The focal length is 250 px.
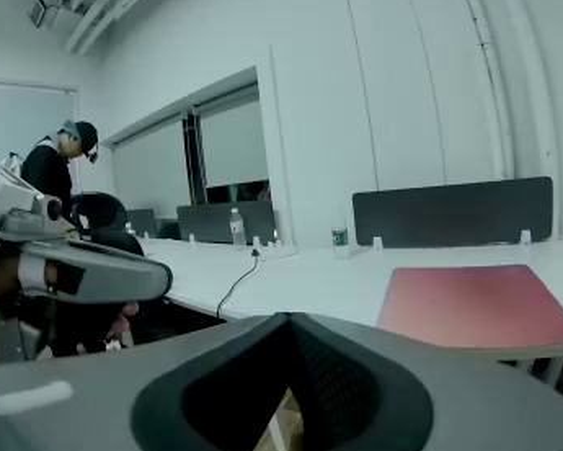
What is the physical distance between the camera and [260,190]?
5.138 ft

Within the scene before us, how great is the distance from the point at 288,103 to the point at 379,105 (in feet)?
1.513

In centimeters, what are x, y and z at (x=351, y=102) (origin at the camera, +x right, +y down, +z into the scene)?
(32.0, -55.9, 100.6)

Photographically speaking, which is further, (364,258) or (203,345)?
(364,258)

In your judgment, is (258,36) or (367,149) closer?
(367,149)

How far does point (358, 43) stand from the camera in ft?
2.994

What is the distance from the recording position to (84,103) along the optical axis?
6.746 feet

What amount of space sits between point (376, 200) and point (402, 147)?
268mm

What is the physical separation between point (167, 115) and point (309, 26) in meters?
1.335

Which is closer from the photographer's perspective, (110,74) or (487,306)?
(487,306)

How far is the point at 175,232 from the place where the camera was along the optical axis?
1893mm

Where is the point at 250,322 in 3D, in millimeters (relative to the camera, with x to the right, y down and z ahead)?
(-14, 43, 108)

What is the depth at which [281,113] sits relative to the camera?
3.892 feet

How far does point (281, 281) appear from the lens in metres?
0.861

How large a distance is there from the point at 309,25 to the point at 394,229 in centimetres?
107.6

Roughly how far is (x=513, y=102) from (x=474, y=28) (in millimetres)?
335

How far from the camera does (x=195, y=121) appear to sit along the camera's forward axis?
1692 millimetres

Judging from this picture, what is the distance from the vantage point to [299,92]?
1.113 meters

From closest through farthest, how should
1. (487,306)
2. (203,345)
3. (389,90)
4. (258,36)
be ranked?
(203,345)
(487,306)
(389,90)
(258,36)

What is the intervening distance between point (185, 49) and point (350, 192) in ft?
4.940

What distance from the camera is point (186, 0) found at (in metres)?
1.333

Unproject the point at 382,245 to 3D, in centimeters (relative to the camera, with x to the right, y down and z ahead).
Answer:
(42.3, 9.2, 98.9)

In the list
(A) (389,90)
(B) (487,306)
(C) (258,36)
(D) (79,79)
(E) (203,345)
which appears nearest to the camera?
(E) (203,345)
